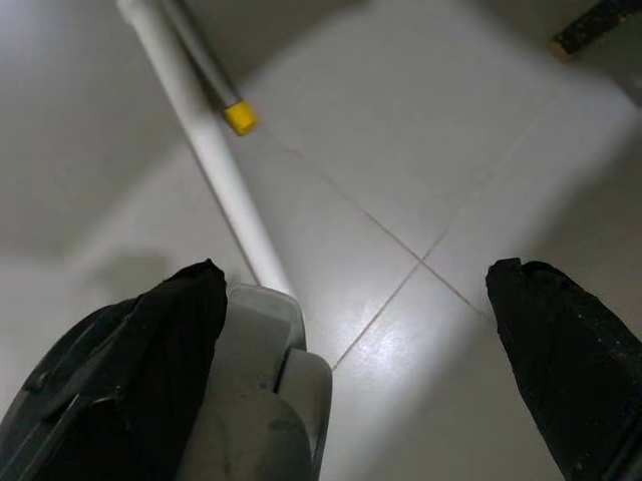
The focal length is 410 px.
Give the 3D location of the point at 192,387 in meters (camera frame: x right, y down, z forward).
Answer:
(-0.027, 0.031, 0.086)

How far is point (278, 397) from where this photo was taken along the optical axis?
0.103 m

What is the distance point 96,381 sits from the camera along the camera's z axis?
0.200 ft

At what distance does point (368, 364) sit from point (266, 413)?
45.5 cm

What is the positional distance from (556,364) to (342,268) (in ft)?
1.501

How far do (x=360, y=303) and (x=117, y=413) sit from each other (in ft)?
1.601

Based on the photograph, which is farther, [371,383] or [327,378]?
[371,383]

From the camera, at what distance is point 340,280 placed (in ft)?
1.746

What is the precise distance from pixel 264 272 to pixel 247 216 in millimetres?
68

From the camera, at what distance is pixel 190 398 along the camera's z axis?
3.32 inches

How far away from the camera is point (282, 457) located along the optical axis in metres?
0.091

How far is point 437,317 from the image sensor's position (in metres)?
0.551

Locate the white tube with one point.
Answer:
(202, 160)

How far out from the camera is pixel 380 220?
1.802 feet

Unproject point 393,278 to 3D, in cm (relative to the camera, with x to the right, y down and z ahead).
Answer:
(9.6, 5.4, 55.0)

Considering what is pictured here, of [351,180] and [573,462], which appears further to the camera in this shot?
[351,180]

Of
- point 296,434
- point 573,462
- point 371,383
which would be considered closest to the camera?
point 573,462

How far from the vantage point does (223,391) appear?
0.098m
